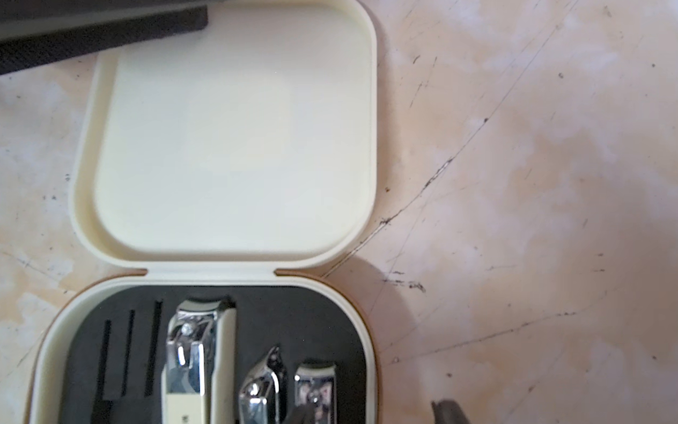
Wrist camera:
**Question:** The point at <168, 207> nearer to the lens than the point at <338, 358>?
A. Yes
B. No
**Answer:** B.

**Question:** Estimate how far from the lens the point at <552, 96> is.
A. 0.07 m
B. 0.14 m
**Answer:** B.

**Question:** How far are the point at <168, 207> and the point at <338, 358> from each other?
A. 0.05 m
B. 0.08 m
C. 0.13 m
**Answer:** B.

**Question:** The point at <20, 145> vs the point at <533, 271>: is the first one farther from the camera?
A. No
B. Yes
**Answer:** B.

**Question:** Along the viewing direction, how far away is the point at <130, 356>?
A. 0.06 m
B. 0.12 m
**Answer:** B.

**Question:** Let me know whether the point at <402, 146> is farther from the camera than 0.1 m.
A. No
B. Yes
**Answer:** B.

